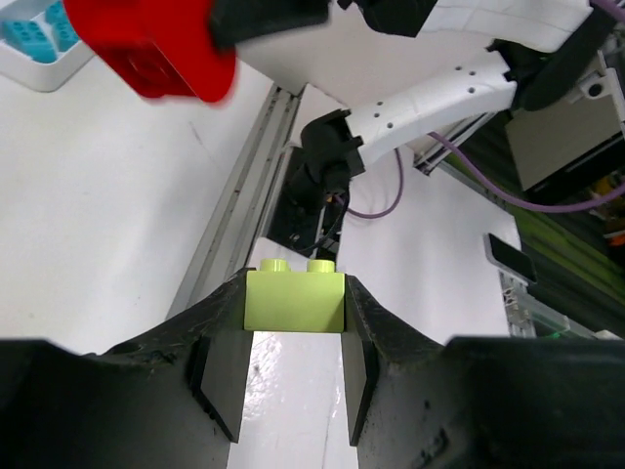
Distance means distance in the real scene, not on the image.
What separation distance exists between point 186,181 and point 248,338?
411mm

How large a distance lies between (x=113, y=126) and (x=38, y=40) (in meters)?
0.119

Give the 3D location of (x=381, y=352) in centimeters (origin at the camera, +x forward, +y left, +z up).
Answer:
(7.3, -1.3, -2.2)

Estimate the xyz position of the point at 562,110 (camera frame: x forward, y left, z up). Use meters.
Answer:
(3.170, -2.093, 1.062)

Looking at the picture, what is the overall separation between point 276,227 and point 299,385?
0.209 metres

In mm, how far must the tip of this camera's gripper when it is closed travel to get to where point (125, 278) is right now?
321

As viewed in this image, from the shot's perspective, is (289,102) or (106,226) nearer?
(106,226)

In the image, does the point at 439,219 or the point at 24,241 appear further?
the point at 439,219

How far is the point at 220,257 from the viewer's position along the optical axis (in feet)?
1.595

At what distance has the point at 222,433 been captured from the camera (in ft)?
0.321

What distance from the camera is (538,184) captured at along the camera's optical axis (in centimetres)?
315.1

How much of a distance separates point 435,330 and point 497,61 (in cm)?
39.2

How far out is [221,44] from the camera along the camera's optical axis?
136mm

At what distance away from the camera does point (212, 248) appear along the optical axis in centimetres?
48.4

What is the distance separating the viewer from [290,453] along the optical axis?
15.81 inches

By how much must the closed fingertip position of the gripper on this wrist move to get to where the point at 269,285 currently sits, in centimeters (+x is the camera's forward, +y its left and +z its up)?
(-2.5, 0.8, 0.1)

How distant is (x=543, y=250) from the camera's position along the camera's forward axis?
286.1 centimetres

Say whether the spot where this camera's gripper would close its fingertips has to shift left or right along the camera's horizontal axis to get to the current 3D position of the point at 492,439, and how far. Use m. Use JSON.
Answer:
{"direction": "right", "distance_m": 0.022}

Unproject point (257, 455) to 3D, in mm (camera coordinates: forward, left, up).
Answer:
(382, 55, -219)

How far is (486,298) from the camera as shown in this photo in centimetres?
72.5

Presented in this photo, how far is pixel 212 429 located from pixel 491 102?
0.477 m

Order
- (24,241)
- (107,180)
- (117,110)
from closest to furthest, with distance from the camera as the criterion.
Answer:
(24,241) < (107,180) < (117,110)

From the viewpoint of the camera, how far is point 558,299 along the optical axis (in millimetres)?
2607

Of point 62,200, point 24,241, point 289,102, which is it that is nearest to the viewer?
point 24,241

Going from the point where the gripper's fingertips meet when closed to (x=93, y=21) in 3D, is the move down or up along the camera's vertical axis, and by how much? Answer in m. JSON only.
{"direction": "up", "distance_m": 0.085}

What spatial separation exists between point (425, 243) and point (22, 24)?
0.661 meters

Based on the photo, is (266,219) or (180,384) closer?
(180,384)
